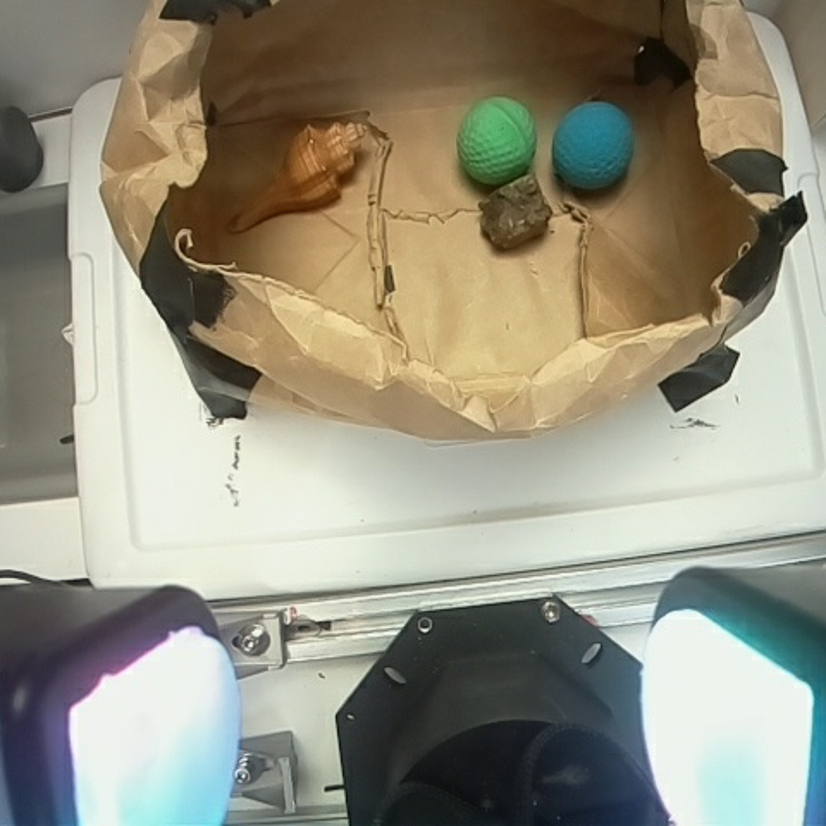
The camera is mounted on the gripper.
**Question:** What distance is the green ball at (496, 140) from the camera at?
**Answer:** about 0.278 metres

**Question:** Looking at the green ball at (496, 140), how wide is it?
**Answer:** about 0.040 metres

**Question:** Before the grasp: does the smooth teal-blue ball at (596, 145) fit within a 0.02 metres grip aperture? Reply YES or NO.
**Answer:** NO

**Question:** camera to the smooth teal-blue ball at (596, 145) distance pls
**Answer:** about 0.278 metres

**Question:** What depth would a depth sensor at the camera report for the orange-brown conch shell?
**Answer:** about 0.280 metres

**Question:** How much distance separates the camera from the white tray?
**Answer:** about 0.299 metres

